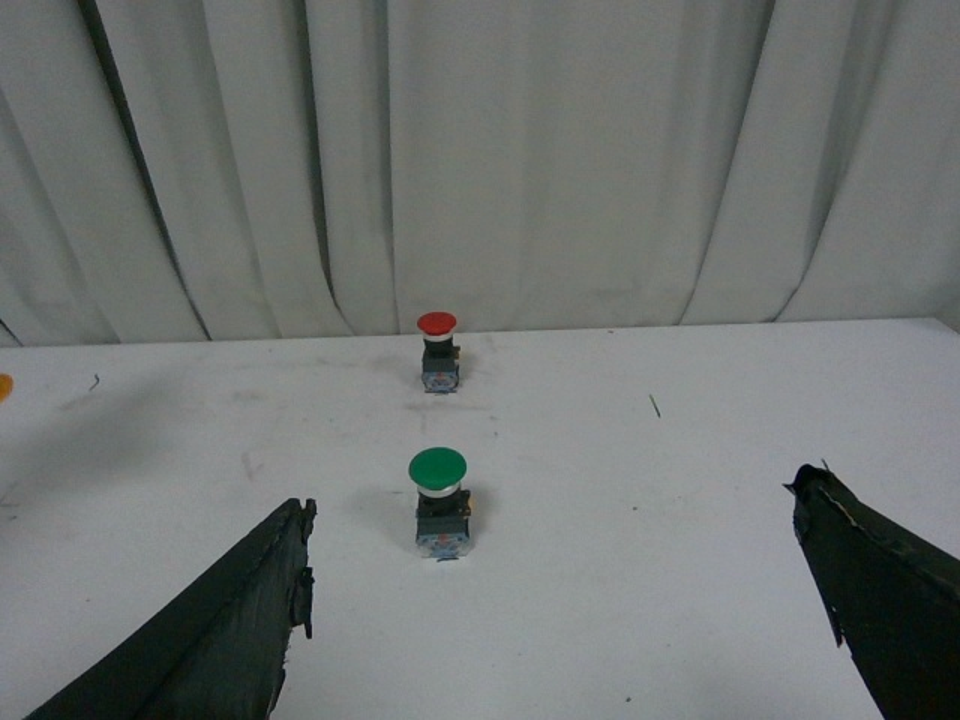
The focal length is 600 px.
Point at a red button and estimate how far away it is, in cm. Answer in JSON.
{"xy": [435, 323], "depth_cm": 57.4}
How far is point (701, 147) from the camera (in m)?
0.58
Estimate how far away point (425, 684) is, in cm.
34.4
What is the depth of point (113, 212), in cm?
59.6
